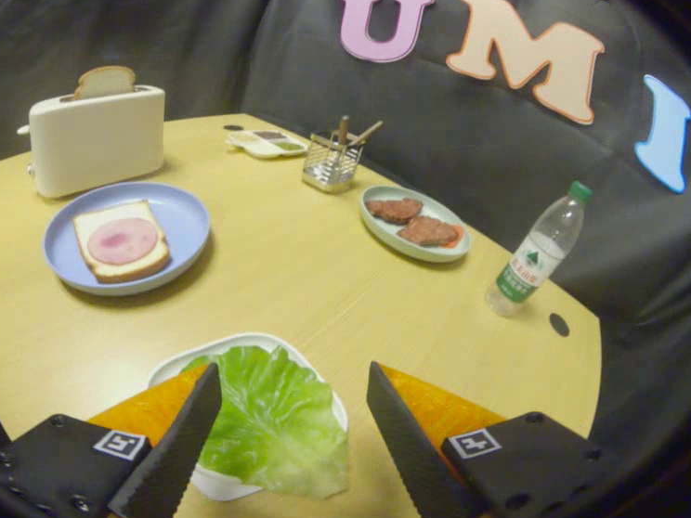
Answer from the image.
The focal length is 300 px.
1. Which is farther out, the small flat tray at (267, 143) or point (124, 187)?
the small flat tray at (267, 143)
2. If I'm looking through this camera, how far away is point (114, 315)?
22.9 centimeters
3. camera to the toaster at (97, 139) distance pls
29.0 centimeters
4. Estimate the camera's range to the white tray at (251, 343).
25.5 centimeters
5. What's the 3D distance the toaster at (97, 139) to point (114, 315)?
29.4 centimeters
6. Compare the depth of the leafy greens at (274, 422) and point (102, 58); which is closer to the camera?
the leafy greens at (274, 422)
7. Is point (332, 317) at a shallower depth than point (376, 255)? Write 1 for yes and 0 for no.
1
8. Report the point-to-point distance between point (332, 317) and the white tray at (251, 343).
10.1 centimeters
